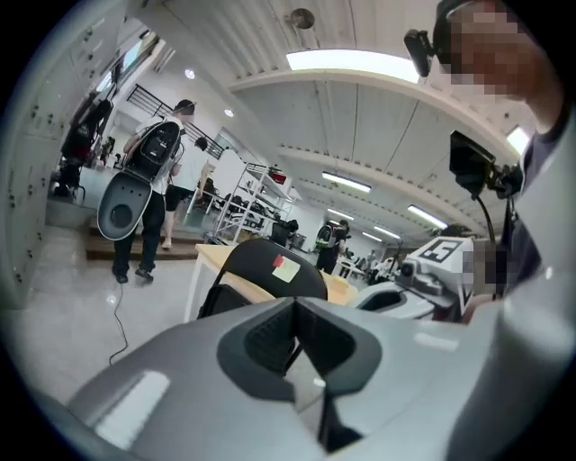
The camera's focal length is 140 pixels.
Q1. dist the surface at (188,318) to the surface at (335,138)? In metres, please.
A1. 3.035

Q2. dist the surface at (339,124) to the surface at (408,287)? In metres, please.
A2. 2.441

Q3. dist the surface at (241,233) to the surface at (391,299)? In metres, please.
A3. 2.975

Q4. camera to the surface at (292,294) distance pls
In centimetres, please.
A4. 44.1

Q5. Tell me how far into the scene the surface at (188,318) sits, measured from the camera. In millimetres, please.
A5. 672

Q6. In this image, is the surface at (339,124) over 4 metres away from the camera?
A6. No

